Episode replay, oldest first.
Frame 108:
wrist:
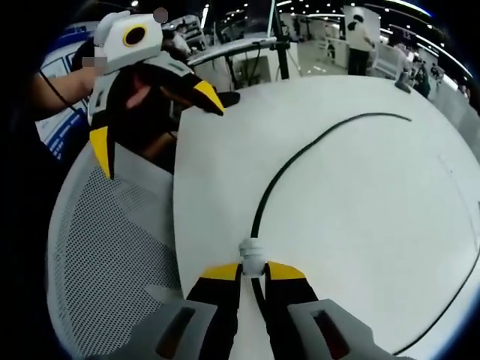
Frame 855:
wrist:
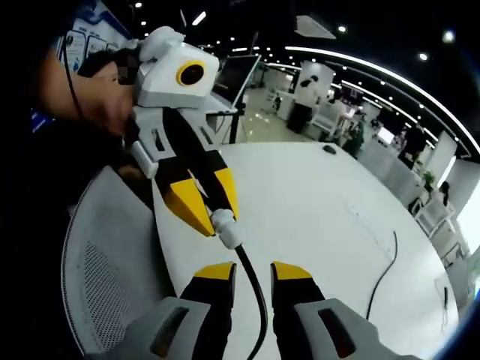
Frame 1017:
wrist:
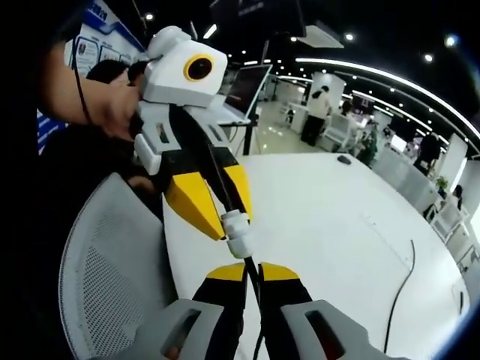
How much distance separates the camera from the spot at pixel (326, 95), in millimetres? 2697
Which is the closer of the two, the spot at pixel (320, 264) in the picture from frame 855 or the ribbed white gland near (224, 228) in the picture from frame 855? ribbed white gland near (224, 228) in the picture from frame 855
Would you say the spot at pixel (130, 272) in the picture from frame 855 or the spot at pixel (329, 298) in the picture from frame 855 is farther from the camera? spot at pixel (329, 298) in the picture from frame 855
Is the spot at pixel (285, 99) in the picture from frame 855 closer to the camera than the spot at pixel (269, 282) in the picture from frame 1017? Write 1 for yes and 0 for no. 0
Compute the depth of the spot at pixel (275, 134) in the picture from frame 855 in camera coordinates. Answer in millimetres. 3080
